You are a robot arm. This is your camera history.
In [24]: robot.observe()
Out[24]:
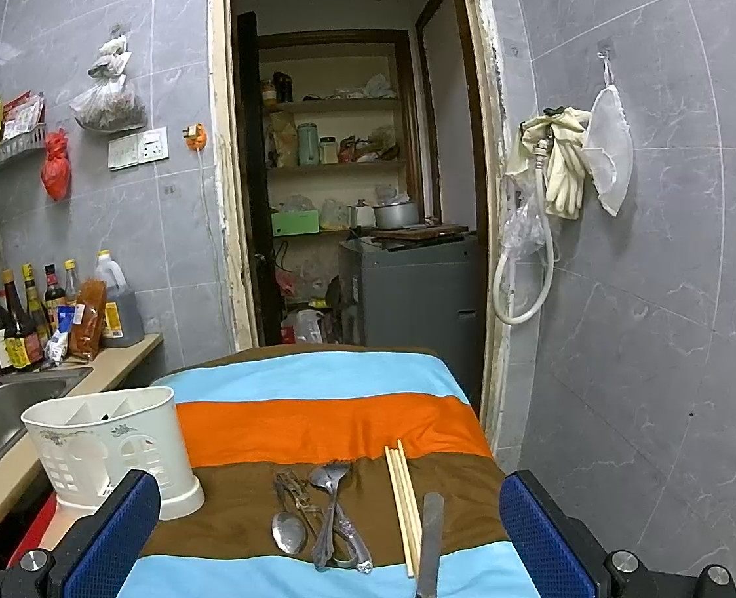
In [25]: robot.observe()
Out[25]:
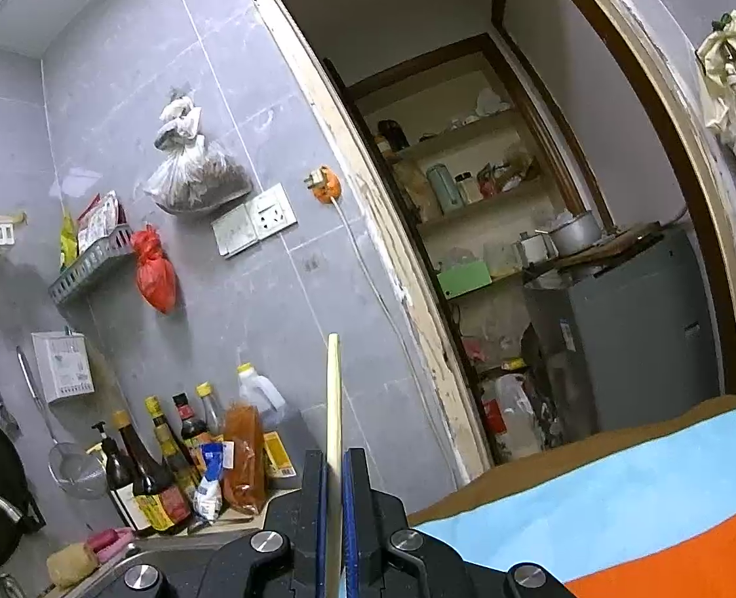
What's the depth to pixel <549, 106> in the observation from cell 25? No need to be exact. 1.60 metres
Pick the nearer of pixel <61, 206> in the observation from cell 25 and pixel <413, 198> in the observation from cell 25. Pixel <61, 206> in the observation from cell 25
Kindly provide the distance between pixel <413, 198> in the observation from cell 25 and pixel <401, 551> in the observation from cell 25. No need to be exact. 1.97 metres
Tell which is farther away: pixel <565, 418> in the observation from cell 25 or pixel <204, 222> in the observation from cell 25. Pixel <565, 418> in the observation from cell 25
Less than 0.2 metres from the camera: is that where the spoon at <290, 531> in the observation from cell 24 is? Nope
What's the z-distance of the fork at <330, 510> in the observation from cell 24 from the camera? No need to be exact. 0.34 metres
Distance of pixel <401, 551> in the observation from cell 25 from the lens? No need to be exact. 0.07 metres
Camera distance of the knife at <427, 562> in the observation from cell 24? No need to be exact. 0.28 metres
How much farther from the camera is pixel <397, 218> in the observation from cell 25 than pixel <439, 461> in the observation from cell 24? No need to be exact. 0.32 metres
